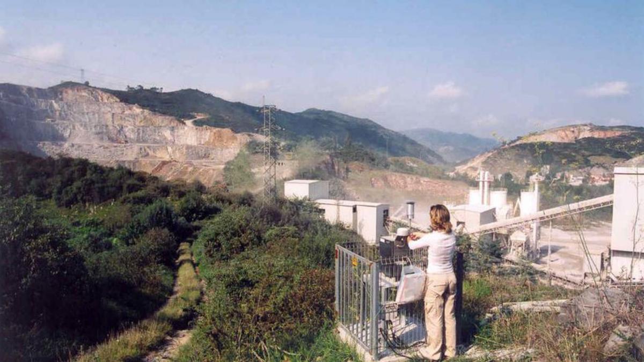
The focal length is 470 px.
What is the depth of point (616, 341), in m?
3.785
